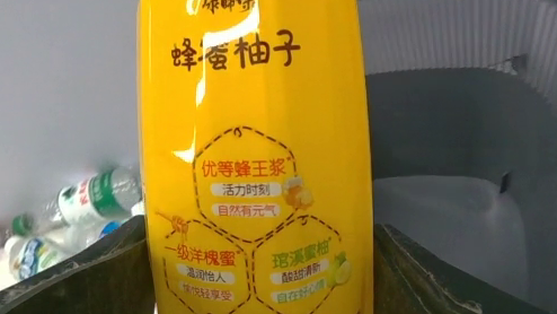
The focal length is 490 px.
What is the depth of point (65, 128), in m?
0.589
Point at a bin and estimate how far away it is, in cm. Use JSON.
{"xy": [519, 120], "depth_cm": 40.5}
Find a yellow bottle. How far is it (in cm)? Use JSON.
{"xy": [259, 177], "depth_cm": 9.8}
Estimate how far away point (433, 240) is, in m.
0.529
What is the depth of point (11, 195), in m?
0.700
